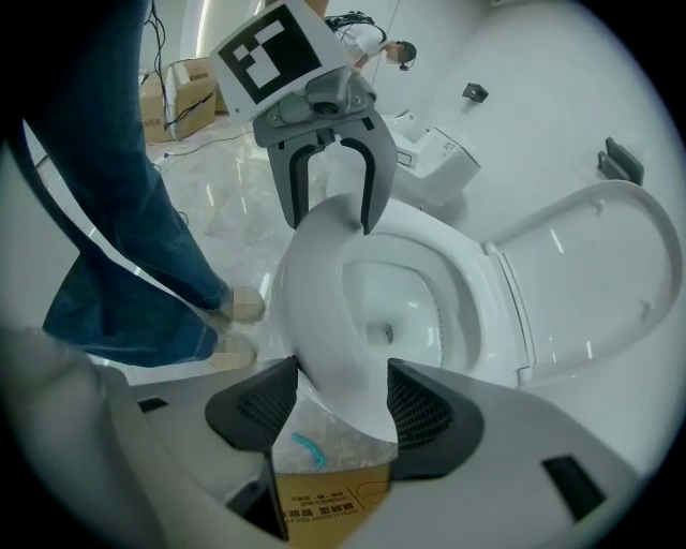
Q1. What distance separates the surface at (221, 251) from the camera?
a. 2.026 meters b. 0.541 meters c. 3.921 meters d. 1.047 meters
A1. b

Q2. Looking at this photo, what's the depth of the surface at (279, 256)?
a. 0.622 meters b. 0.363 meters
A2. a

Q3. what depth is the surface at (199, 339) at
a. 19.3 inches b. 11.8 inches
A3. b

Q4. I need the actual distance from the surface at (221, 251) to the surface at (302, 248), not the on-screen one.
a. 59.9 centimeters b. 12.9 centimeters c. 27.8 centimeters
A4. a

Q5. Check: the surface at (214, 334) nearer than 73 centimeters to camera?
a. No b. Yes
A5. b

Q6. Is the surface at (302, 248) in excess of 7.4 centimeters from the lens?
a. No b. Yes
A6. b

